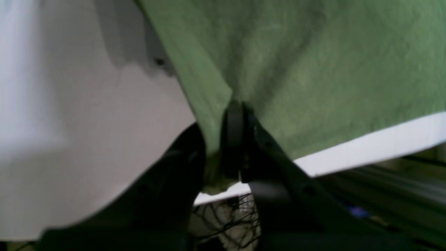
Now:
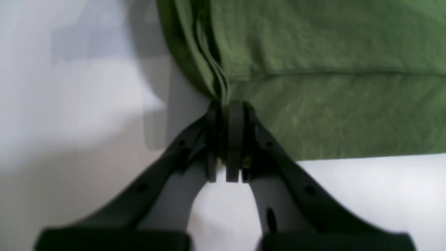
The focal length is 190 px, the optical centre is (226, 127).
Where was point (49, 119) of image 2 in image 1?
out of view
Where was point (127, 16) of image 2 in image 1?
out of view
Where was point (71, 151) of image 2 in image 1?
out of view
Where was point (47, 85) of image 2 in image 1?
out of view
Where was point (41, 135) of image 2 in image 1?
out of view
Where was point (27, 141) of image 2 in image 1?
out of view
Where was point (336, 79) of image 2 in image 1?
out of view
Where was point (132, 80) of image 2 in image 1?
out of view
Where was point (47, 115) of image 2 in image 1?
out of view
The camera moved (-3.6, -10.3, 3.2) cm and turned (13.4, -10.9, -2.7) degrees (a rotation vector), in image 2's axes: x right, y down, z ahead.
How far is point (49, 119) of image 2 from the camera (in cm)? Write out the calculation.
In image 1: out of view, so can't triangulate
Estimated depth ≈ 12.2 cm
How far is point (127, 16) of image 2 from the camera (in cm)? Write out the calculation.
In image 1: out of view, so can't triangulate
Estimated depth ≈ 13.3 cm
